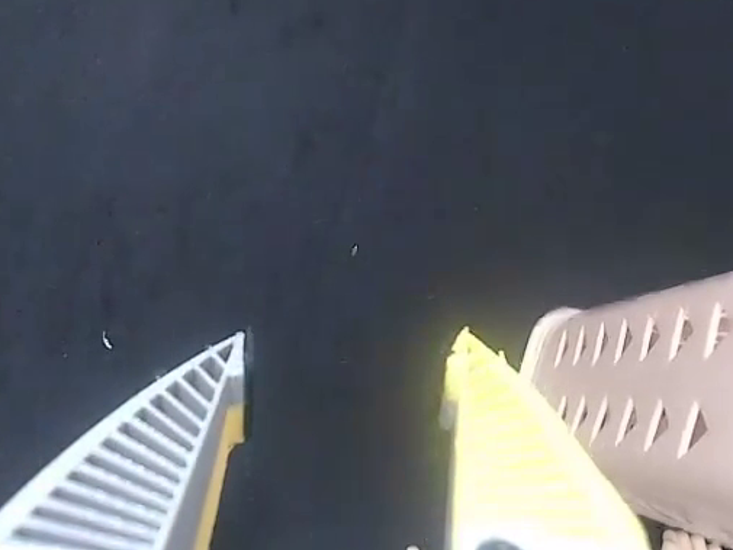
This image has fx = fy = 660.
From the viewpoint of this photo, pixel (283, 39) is 11.6 inches away.
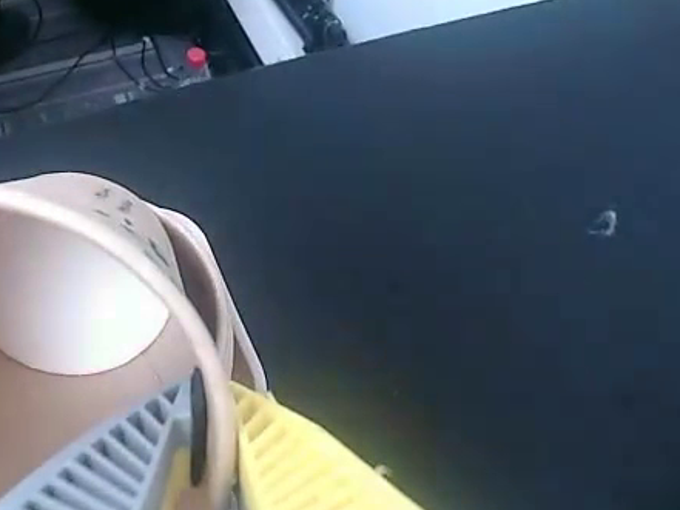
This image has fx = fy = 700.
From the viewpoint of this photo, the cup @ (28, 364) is 6.6 inches away.
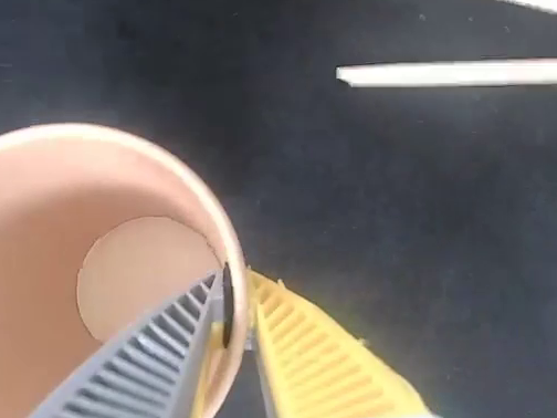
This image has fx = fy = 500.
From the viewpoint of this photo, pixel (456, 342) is 10.0 inches away.
